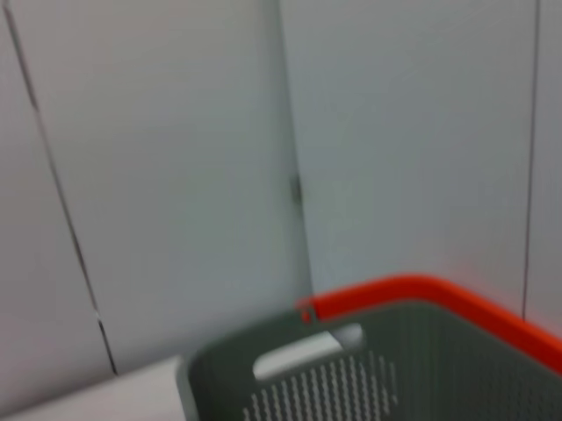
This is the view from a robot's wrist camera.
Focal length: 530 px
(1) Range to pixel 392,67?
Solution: approx. 20.2 inches
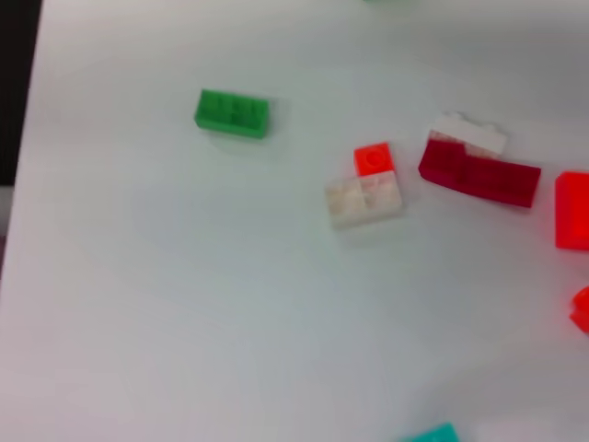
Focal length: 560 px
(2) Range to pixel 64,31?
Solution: approx. 11.3 inches
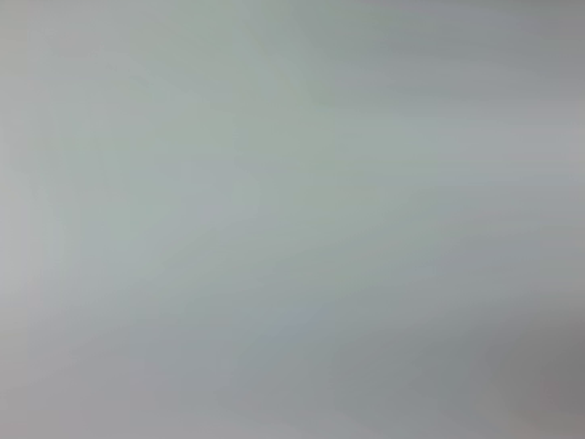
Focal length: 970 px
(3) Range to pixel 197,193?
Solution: approx. 11.7 inches
